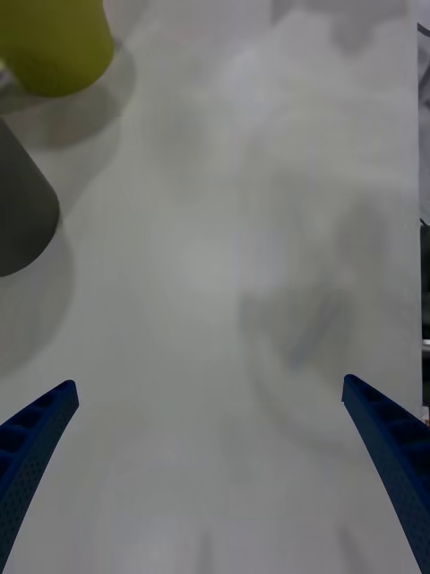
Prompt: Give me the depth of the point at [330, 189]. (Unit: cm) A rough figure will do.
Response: 42 cm.

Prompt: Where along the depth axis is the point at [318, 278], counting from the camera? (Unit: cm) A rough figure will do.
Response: 39 cm.

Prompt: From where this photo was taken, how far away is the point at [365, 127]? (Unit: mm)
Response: 449 mm.

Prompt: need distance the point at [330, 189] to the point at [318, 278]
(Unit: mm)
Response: 116 mm.

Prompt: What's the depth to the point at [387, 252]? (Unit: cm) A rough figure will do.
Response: 39 cm.

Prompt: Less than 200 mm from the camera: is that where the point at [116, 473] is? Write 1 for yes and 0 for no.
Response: 0

